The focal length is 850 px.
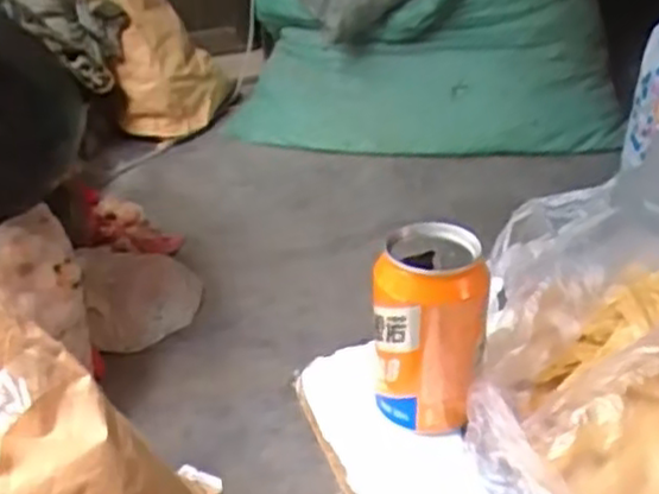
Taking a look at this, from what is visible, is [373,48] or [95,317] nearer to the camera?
[95,317]

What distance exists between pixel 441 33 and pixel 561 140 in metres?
0.468

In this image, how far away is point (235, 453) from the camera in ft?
4.162

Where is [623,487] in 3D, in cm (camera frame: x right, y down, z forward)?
(15.5, 12.7, 44.1)

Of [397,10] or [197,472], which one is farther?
[397,10]

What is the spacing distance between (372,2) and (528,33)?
465 mm

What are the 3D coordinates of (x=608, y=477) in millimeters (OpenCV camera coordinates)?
(149, 123, 448)

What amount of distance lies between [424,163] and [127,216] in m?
0.864

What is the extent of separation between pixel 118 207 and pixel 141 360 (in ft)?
2.792

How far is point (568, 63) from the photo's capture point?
238.7cm

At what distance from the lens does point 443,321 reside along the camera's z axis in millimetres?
462

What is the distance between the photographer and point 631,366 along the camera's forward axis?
421 millimetres

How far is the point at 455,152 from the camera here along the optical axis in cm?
245.8

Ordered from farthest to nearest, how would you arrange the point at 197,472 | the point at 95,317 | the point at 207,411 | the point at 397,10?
the point at 397,10
the point at 95,317
the point at 207,411
the point at 197,472

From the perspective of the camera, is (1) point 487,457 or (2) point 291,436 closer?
(1) point 487,457

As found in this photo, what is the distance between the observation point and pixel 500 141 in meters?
2.417

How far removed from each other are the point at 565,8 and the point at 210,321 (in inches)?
58.64

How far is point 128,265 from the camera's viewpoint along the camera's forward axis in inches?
67.69

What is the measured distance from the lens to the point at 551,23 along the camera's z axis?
243.8 cm

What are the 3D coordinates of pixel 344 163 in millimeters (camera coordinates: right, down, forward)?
(45, -242, 2448)

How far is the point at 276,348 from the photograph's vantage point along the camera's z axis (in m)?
1.492

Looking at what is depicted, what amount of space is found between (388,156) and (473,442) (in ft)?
6.781

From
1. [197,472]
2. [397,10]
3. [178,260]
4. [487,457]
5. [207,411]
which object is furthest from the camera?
[397,10]
